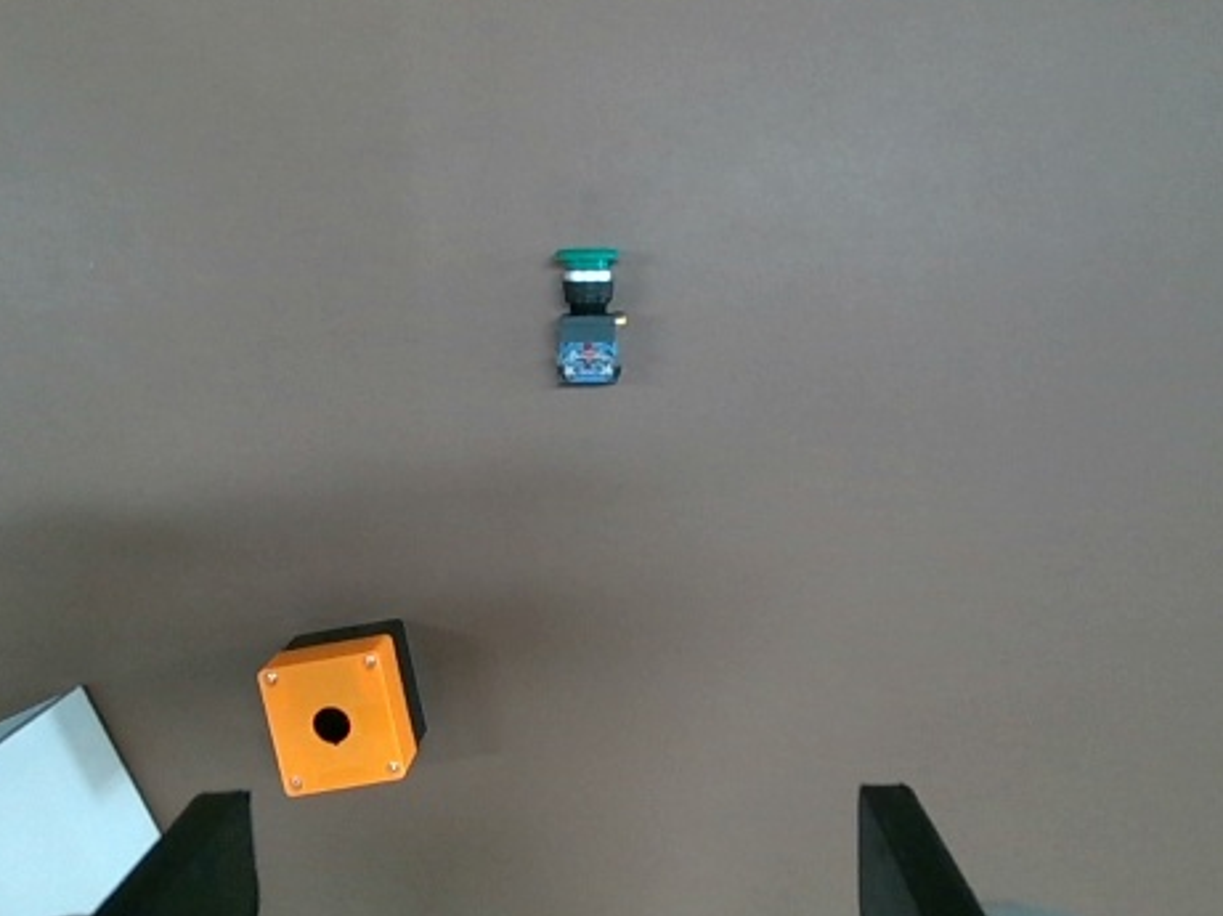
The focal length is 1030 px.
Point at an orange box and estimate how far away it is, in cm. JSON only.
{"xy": [343, 712], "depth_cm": 59.7}
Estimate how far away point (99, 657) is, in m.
0.650
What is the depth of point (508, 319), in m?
0.617
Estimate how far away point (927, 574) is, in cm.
63.3
